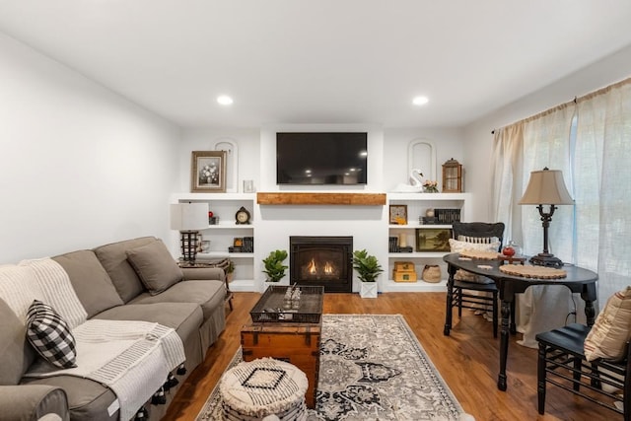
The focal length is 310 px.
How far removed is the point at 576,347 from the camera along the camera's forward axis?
1.80 metres

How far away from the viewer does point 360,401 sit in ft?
6.66

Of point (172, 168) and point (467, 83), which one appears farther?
point (172, 168)

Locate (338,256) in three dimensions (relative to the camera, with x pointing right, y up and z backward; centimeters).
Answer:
(33, -67, -451)

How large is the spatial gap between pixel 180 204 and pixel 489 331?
11.6 feet

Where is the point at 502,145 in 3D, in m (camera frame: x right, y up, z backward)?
(2.20, 0.77, -3.68)

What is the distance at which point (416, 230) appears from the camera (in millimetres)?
4789

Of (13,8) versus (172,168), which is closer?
(13,8)

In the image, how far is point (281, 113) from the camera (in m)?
4.04

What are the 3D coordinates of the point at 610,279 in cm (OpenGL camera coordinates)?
(217, -51, -230)

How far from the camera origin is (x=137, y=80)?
9.64ft

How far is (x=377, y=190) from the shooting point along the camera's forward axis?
177 inches

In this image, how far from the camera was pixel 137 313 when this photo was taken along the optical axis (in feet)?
7.26

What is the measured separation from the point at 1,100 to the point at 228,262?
99.9 inches

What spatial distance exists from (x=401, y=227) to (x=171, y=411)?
3.52 metres

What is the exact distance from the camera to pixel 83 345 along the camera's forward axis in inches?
68.4

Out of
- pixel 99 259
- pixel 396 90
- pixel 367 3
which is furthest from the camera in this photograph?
pixel 396 90

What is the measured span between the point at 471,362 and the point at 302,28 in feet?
9.35

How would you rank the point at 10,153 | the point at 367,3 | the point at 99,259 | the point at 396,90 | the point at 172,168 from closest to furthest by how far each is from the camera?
the point at 367,3, the point at 10,153, the point at 99,259, the point at 396,90, the point at 172,168

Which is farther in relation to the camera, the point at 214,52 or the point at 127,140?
the point at 127,140

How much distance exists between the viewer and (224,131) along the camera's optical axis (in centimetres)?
481

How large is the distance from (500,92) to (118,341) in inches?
153

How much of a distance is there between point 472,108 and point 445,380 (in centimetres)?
307
